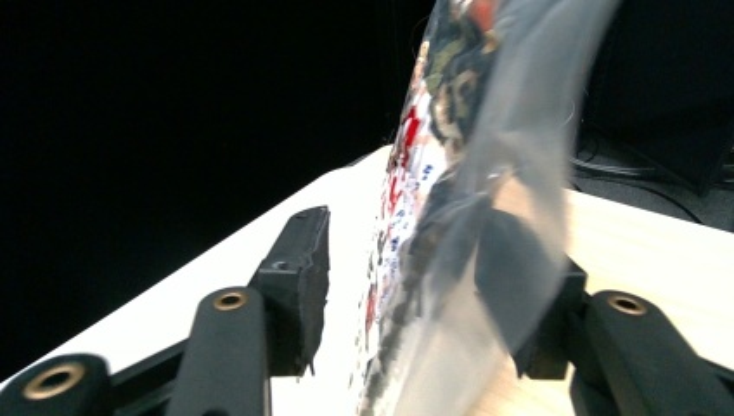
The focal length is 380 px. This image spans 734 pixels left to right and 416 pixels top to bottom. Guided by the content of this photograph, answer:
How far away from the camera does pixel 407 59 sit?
1.213 meters

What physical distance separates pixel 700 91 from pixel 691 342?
1234 mm

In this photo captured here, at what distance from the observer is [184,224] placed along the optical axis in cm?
79.2

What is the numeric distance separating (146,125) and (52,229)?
228 mm

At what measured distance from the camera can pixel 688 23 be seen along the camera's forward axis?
109.2 cm

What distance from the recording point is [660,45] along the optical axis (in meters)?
1.190

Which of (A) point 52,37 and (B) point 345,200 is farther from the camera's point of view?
(A) point 52,37

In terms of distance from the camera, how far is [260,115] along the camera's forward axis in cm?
86.7

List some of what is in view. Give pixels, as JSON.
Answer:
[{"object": "bag", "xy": [450, 215]}]

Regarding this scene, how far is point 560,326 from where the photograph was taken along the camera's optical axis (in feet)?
0.256

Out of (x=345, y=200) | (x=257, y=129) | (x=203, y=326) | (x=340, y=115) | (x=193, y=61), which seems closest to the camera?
(x=203, y=326)

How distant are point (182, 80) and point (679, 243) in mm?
774

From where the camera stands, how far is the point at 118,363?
0.609 ft

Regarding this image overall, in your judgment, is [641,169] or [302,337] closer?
[302,337]

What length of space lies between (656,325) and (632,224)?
0.312 m

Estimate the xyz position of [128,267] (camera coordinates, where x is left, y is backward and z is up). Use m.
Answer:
(0.462, -0.727, -0.117)

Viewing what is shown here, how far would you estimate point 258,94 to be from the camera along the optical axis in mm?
850

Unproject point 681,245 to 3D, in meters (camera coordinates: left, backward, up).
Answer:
(-0.247, -0.293, -0.030)
